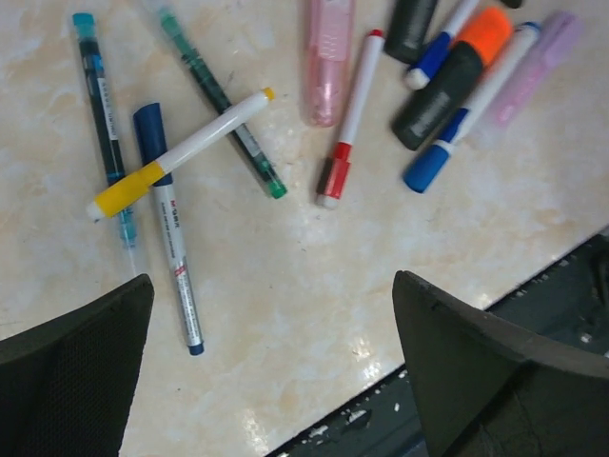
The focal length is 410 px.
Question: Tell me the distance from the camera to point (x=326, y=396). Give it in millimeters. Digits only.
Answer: 288

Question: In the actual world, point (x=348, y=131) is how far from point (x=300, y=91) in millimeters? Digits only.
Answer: 37

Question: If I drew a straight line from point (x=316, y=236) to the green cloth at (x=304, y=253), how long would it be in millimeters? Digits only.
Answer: not found

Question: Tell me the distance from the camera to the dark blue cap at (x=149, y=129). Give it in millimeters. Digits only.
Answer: 203

